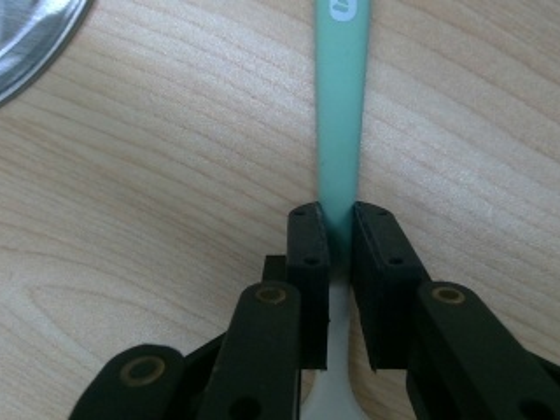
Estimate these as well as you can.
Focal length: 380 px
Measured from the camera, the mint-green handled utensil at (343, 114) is 3.4 in away.
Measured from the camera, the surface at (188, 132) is 4.4 in away.
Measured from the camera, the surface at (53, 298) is 4.8 in away.
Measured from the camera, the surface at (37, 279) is 4.8 in away.
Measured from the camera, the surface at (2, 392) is 5.0 in away.
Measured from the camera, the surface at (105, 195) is 4.6 in away.
